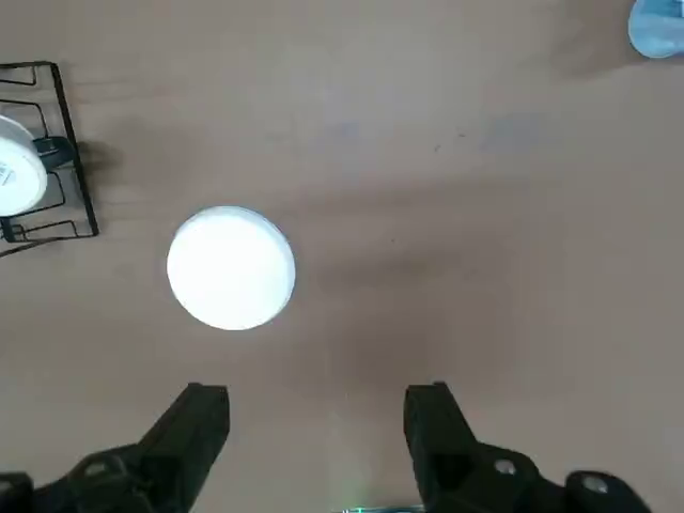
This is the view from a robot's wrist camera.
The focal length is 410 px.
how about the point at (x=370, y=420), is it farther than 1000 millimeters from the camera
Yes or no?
no
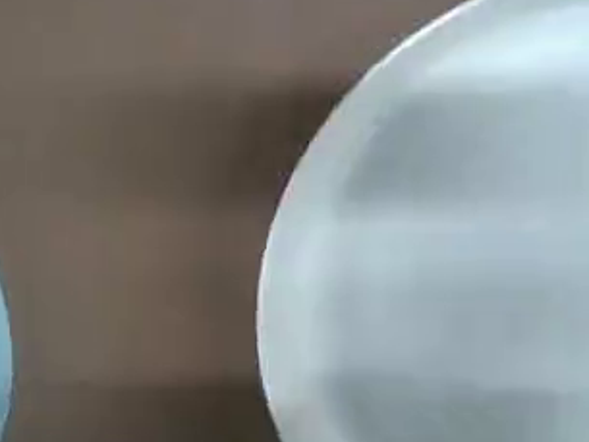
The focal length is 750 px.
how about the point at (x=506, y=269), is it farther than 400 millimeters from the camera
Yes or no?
no
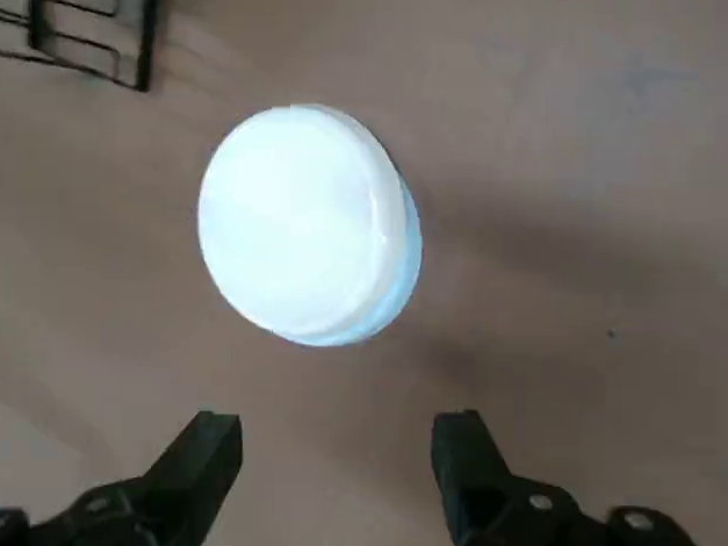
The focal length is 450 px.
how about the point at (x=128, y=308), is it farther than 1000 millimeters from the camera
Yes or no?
no
